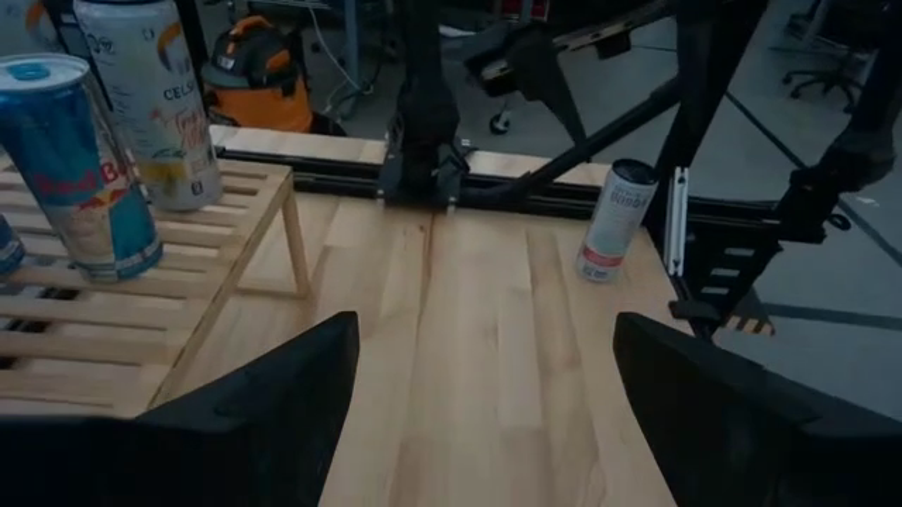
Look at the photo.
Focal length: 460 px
Question: The gripper needs to line up with the Red Bull can seen at column 78, row 164; what side-to-side move does that take? Tell me briefly.
Answer: For the Red Bull can seen at column 78, row 164: 22.1 cm to the left.

Question: What's the along-axis gap between the gripper tips and the Red Bull can seen at column 78, row 164? Tell me briefly.
Answer: 15.9 cm.

